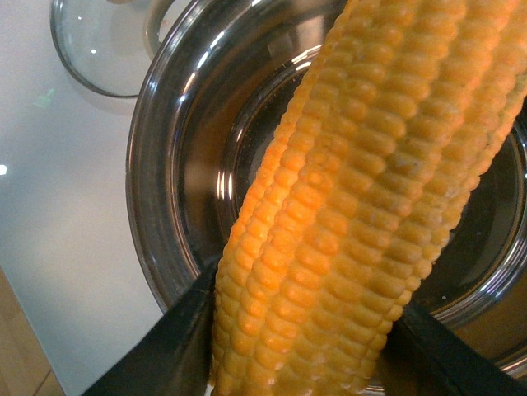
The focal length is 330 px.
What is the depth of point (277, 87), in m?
0.24
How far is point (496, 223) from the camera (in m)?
0.21
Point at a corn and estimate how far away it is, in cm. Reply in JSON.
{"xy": [403, 109], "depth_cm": 6.5}
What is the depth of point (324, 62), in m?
0.07
